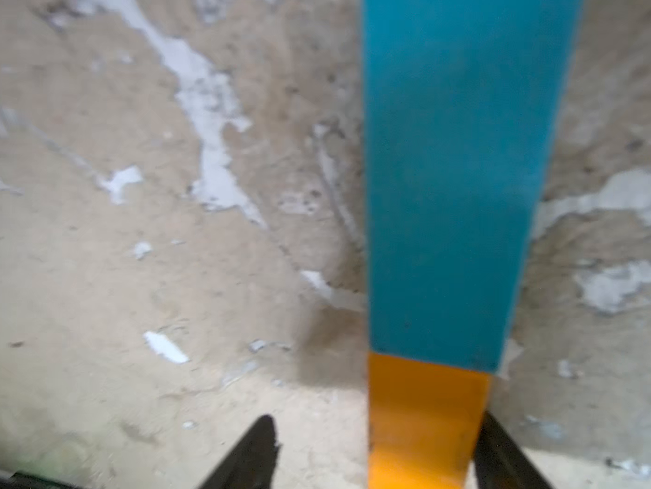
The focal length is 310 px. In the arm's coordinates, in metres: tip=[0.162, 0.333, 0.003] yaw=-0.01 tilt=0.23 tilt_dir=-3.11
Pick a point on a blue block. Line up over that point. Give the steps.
Blue block: at (432, 272)
Where the gripper would land: (374, 432)
Gap right in the picture: about 0.013 m
Gap up in the picture: about 0.058 m
Picture right, in the arm's axes = (cos(yaw), sin(yaw)) = (cos(-0.01), sin(-0.01)) = (1.000, -0.010)
Picture up, in the arm's axes = (-sin(yaw), cos(yaw)) = (0.010, 1.000)
Move = gap right * picture right + gap up * picture up = 0.013 * (1.000, -0.010) + 0.058 * (0.010, 1.000) = (0.014, 0.058) m
Target = tip + move = (0.162, 0.333) + (0.014, 0.058) = (0.176, 0.391) m
Length of the move = sqrt(0.014^2 + 0.058^2) = 0.060 m
Lined up before moving (within 0.02 m)? 0.060 >= 0.02, so no
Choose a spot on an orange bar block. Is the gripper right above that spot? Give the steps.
Orange bar block: at (426, 399)
Where the gripper would land: (374, 432)
Gap right in the picture: about 0.015 m
Gap up in the picture: about 0.024 m
Picture right, in the arm's axes = (cos(yaw), sin(yaw)) = (cos(-0.01), sin(-0.01)) = (1.000, -0.010)
Picture up, in the arm's axes = (-sin(yaw), cos(yaw)) = (0.010, 1.000)
Move = gap right * picture right + gap up * picture up = 0.015 * (1.000, -0.010) + 0.024 * (0.010, 1.000) = (0.015, 0.024) m
Target = tip + move = (0.162, 0.333) + (0.015, 0.024) = (0.177, 0.357) m
Length of the move = sqrt(0.015^2 + 0.024^2) = 0.028 m
Lined up (within 0.02 m)? 0.028 >= 0.02, so no
